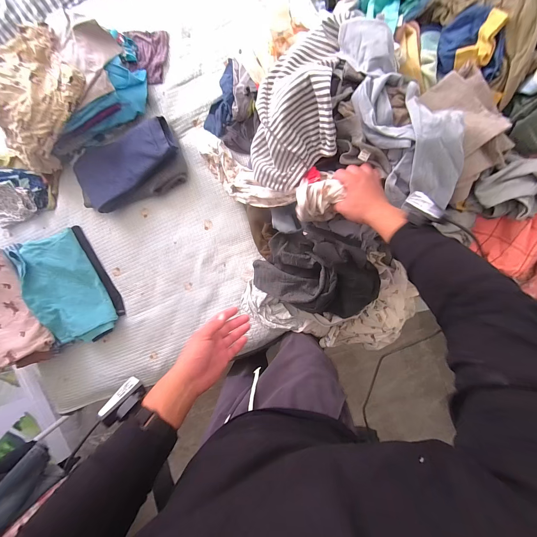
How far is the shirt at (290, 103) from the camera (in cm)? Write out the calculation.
Edge pixels: (333, 15), (261, 186)
Actual size ~ 41.7 cm
Size in pixels = sqrt((333 - 261)**2 + (186 - 15)**2) = 186 px
Focal length ~ 250 px
Depth = focal length * actual size / size in pixels = 250 * 41.7 / 186 = 56.0 cm
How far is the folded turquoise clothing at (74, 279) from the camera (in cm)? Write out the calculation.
Edge pixels: (39, 240), (92, 340)
Actual size ~ 40.8 cm
Size in pixels = sqrt((92 - 39)**2 + (340 - 240)**2) = 113 px
Depth = focal length * actual size / size in pixels = 250 * 40.8 / 113 = 90.3 cm
